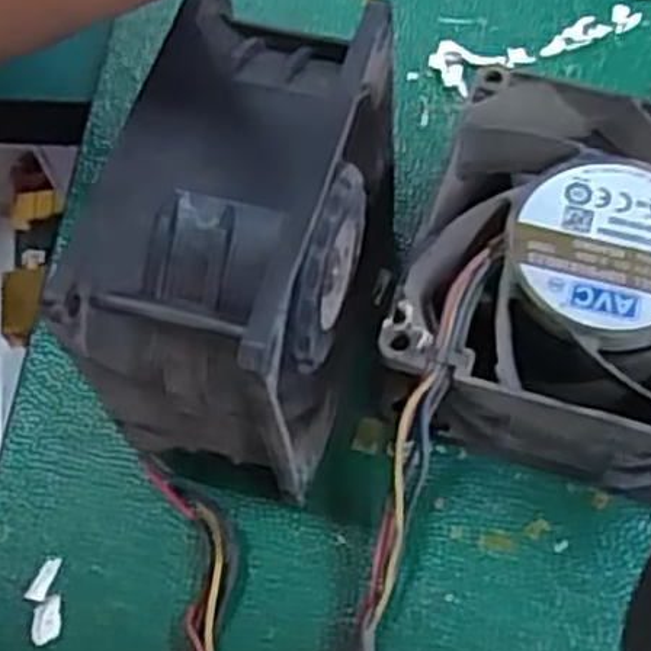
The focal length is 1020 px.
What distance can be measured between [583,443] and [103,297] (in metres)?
0.100

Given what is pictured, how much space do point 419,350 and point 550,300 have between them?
3.0 cm

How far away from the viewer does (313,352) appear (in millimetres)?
203

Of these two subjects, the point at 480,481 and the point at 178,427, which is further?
the point at 480,481

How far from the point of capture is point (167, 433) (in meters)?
0.205

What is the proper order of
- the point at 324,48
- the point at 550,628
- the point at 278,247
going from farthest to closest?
the point at 550,628 → the point at 324,48 → the point at 278,247

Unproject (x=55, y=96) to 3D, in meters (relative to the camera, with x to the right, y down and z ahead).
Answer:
(-0.075, -0.064, 0.291)

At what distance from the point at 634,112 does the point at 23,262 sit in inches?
30.23

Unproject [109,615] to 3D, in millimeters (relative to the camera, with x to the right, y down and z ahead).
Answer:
(-47, 63, 225)

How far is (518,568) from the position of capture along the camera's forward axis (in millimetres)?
222

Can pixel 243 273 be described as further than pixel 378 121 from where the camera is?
No

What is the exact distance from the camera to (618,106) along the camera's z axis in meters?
0.233

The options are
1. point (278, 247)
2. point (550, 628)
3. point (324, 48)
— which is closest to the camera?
point (278, 247)

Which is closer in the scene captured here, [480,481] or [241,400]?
[241,400]

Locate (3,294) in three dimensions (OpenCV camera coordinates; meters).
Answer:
(-0.278, -0.027, 0.904)

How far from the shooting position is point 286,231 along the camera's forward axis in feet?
0.564

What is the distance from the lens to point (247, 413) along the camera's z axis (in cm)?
18.5

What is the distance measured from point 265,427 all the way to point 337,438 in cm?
5.6

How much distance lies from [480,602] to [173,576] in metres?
0.067

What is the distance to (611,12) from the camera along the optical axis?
11.39 inches

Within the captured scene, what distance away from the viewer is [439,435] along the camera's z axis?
234mm

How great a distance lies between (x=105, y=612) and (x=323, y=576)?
0.157 feet

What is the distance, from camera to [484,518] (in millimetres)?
227
